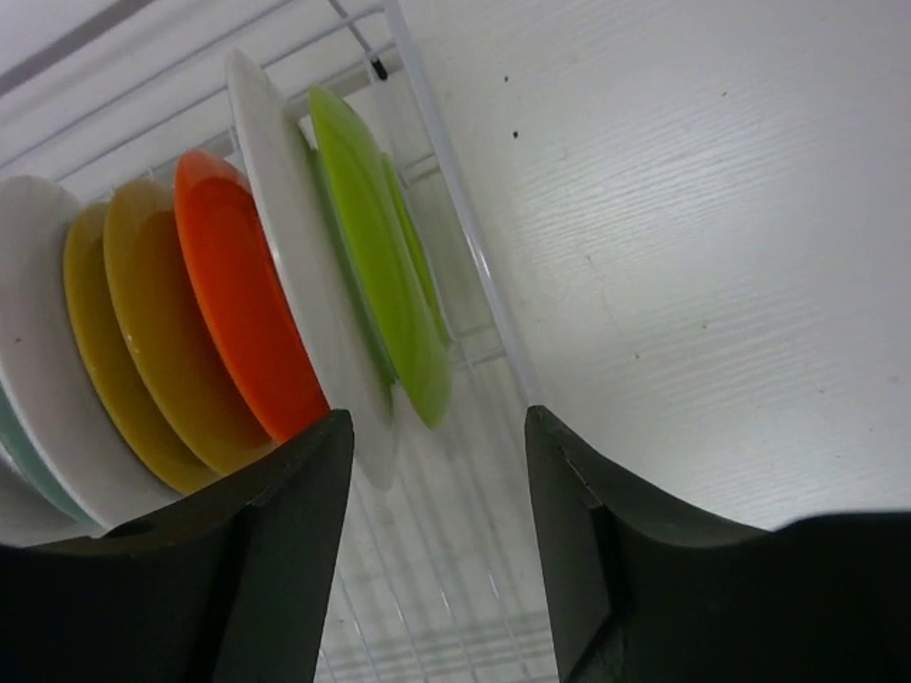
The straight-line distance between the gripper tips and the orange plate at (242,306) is 96 millimetres.
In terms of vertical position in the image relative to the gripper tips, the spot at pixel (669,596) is further down.
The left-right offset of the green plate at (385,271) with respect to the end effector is 18 millimetres left.
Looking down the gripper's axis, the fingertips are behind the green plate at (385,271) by 56 millimetres.
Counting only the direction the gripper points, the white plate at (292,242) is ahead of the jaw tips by 39 millimetres.
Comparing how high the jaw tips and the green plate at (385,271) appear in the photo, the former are lower.
